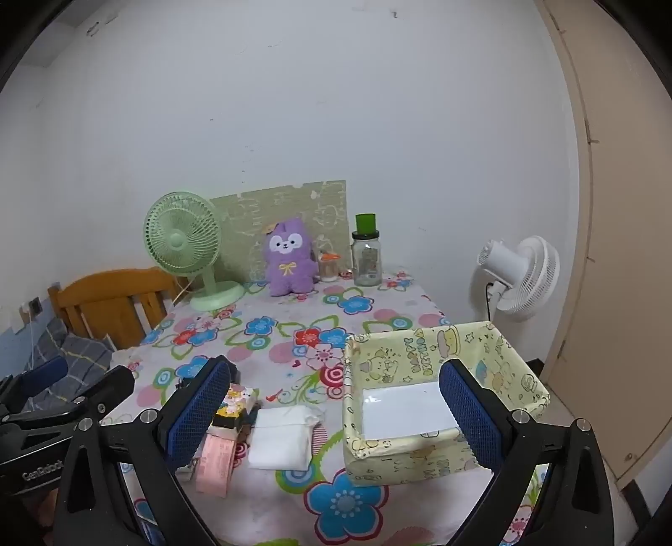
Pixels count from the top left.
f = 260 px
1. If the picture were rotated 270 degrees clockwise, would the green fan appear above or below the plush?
below
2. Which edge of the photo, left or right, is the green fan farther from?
right
